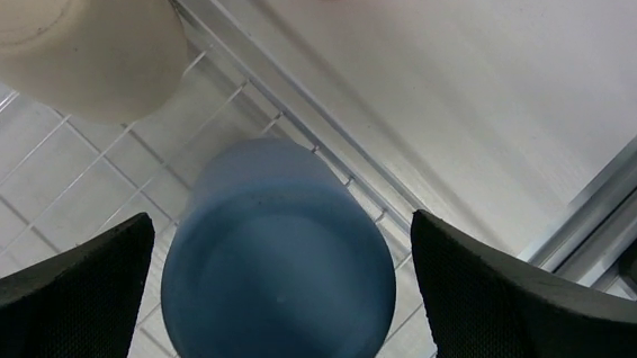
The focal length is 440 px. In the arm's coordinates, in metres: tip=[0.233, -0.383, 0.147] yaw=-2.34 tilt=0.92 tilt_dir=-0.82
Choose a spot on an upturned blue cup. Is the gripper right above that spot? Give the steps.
Upturned blue cup: at (277, 277)
Spot straight below the gripper: (278, 221)
Error right in the picture: about -0.002 m
Error up in the picture: about -0.010 m
Picture right, in the arm's axes = (cos(yaw), sin(yaw)) = (cos(-2.34), sin(-2.34)) = (-0.696, -0.718)
Picture up, in the arm's axes = (-sin(yaw), cos(yaw)) = (0.718, -0.696)
Move = error right * picture right + error up * picture up = -0.002 * (-0.696, -0.718) + (-0.010) * (0.718, -0.696) = (-0.006, 0.008) m
New position = tip + move = (0.233, -0.383) + (-0.006, 0.008) = (0.227, -0.375) m
Distance to move = sqrt((-0.006)^2 + 0.008^2) = 0.010 m
Lined up (within 0.02 m)? 0.010 < 0.02, so yes
